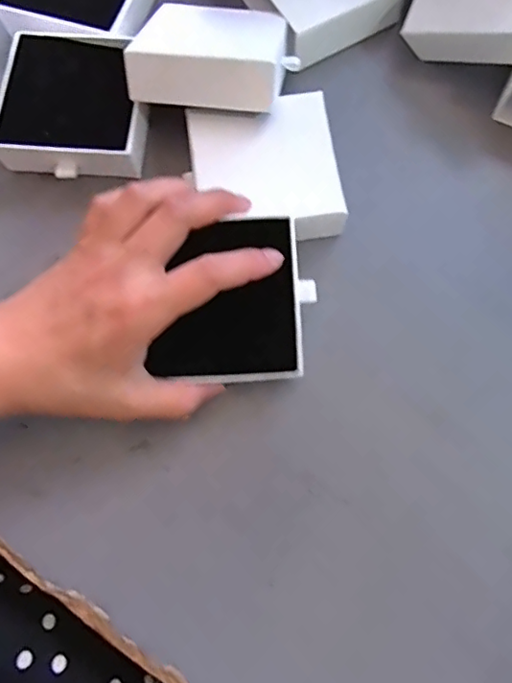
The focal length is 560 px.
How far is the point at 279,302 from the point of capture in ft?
0.977

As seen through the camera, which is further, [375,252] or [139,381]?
[375,252]

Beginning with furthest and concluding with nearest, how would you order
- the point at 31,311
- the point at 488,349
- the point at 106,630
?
the point at 488,349 → the point at 106,630 → the point at 31,311

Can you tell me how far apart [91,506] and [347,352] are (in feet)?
0.586

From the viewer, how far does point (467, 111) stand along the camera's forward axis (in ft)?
1.200

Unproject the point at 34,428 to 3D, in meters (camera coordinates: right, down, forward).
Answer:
(-0.124, 0.048, 0.326)

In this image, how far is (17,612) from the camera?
0.342m

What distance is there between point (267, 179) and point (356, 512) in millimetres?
211

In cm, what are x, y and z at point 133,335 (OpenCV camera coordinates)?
(-5.7, -0.4, 26.5)

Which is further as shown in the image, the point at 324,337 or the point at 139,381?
the point at 324,337

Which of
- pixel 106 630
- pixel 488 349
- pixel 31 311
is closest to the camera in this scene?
pixel 31 311

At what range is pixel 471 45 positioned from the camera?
1.085 feet

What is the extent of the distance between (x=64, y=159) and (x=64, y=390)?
16.2cm

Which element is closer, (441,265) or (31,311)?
(31,311)

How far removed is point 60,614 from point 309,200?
280 mm

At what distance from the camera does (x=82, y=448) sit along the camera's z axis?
0.325 m

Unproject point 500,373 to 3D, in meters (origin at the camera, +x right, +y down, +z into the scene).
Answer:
(0.151, 0.019, 0.345)

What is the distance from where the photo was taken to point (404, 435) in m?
0.360

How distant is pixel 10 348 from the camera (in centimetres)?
26.4

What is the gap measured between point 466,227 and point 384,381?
113 millimetres

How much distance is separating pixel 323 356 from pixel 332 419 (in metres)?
0.041

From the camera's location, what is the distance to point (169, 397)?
297 millimetres

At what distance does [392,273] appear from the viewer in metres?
0.361
